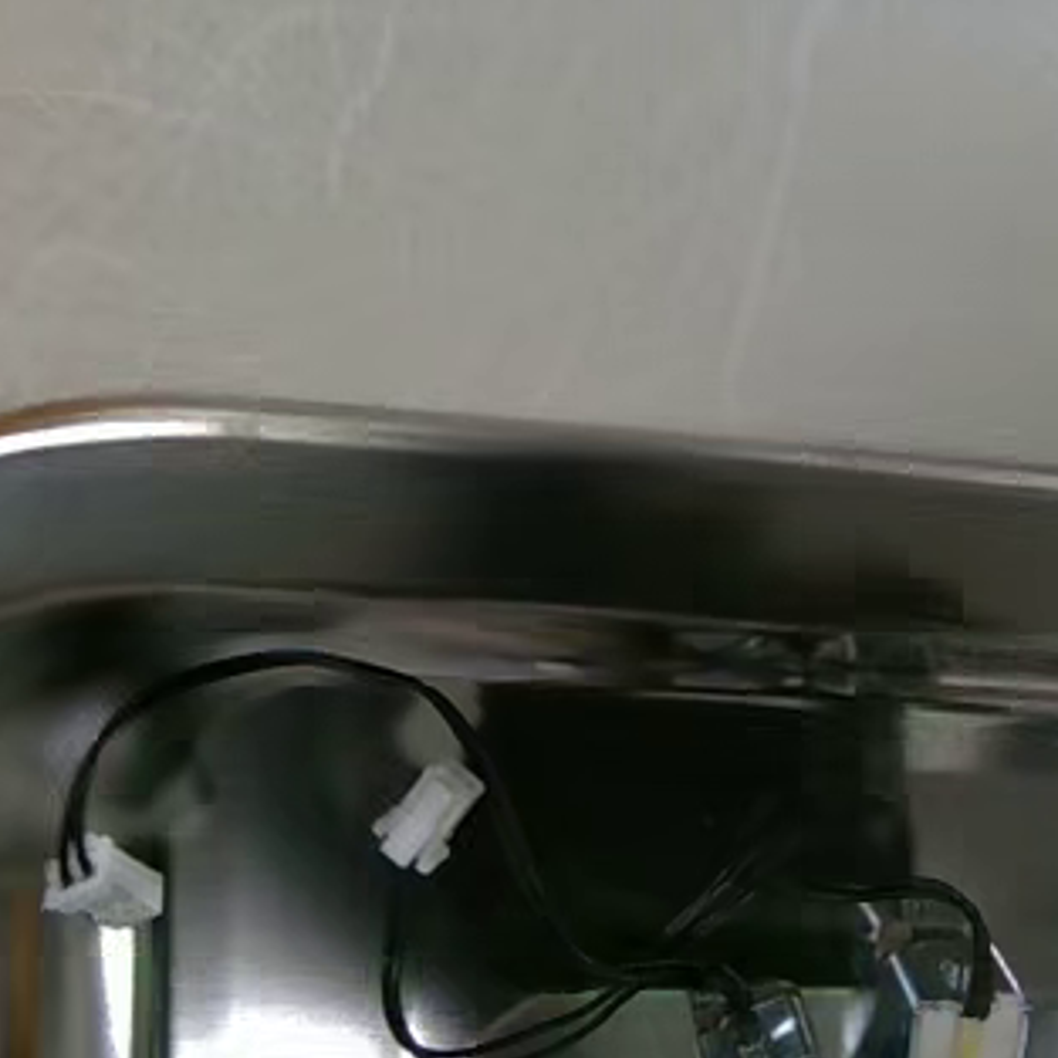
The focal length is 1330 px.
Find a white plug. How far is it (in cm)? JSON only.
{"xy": [424, 829], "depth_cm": 12.0}
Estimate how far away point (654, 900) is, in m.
0.12
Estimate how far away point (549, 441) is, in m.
0.08
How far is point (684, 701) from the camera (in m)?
0.12
